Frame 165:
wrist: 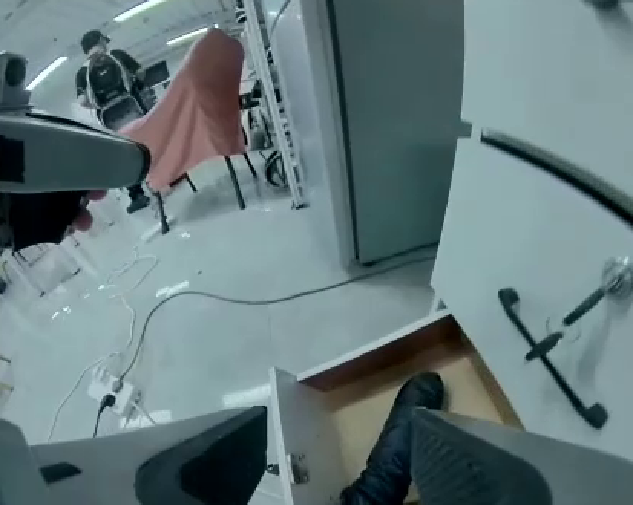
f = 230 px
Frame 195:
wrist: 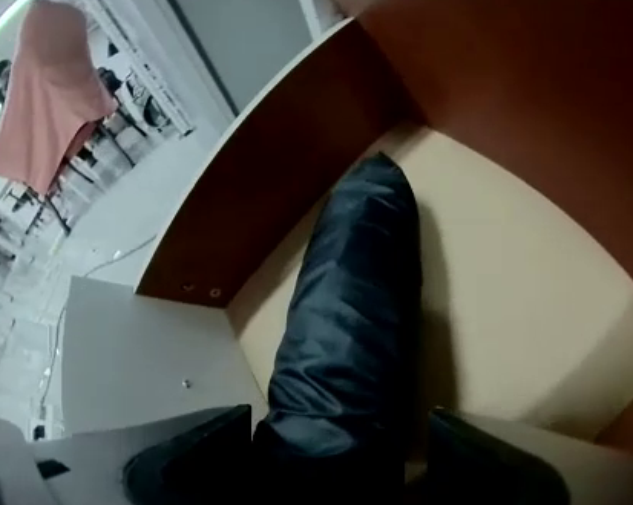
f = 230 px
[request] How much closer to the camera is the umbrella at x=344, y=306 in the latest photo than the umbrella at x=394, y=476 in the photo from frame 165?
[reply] 95mm
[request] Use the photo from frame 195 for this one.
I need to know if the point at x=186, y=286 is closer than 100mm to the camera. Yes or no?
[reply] No
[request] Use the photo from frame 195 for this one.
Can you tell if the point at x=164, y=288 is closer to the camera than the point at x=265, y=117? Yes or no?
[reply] No
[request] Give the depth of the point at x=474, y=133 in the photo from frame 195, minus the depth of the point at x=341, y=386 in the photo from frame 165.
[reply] -244mm
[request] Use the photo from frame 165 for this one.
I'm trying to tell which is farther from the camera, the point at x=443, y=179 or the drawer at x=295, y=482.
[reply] The point at x=443, y=179
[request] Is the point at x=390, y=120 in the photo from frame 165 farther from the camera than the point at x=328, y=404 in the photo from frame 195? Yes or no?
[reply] Yes
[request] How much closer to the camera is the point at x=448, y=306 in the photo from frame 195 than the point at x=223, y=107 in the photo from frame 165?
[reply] 941mm
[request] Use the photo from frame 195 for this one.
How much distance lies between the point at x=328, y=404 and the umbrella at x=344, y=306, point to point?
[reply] 44mm
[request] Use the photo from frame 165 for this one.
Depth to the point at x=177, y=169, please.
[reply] 1139mm
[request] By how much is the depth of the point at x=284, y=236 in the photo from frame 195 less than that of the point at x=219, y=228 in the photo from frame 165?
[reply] 890mm
